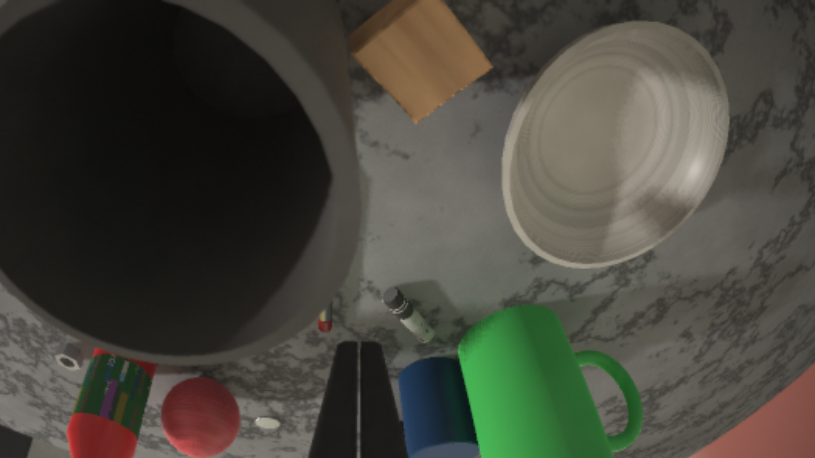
Depth-wise, along the approach, the battery lies in front of the fingers by 6 centimeters.
Depth-wise, along the approach, the block lies in front of the fingers by 4 centimeters.
Depth-wise, along the approach, the cylinder lies in front of the fingers by 2 centimeters.
Depth-wise, along the approach, the bowl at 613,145 lies in front of the fingers by 7 centimeters.
The left/right displacement of the block relative to the tool tip is 2 centimeters right.
Horizontally, the mug at 159,168 is offset from the gripper to the left.
Laterally, the bowl lies away from the gripper tips by 12 centimeters right.
